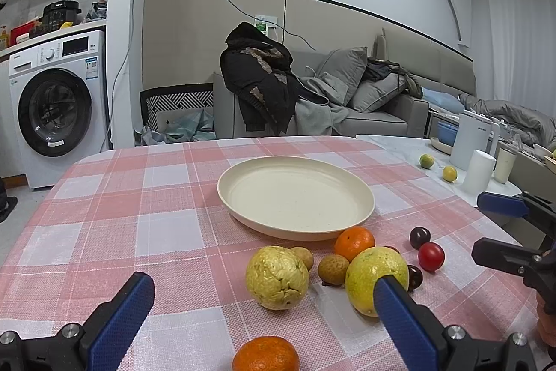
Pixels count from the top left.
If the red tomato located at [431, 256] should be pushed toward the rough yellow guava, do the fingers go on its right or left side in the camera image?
right
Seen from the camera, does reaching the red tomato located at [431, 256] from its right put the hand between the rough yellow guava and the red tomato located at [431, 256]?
no
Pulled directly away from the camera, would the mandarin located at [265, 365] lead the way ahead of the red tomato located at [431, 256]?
no
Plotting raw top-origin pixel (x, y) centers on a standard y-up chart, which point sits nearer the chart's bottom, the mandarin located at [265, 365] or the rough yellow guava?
the rough yellow guava
